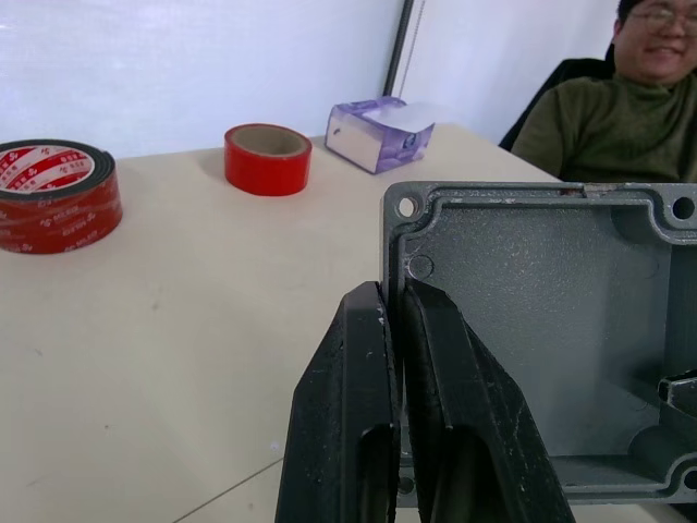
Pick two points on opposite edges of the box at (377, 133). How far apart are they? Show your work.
True span ≈ 14.6 cm
Edges: (330, 116), (425, 150)
Span in the image = sqrt((425 - 330)^2 + (150 - 116)^2) = 101 px
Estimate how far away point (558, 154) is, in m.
0.944
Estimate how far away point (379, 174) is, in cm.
57.3
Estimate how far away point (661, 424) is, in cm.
10.7
